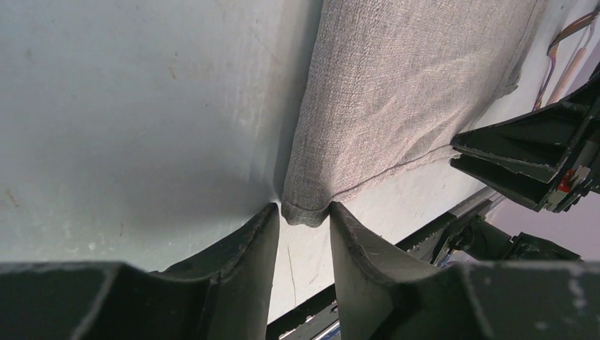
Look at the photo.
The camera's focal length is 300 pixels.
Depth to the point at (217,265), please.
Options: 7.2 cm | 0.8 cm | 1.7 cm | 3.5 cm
7.2 cm
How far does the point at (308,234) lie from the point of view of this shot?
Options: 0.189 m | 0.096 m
0.189 m
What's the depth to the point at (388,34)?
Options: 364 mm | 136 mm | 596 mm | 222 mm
136 mm
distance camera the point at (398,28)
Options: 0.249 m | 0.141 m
0.141 m
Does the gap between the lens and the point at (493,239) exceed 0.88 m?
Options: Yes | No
No
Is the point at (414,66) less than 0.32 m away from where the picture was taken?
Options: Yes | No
Yes
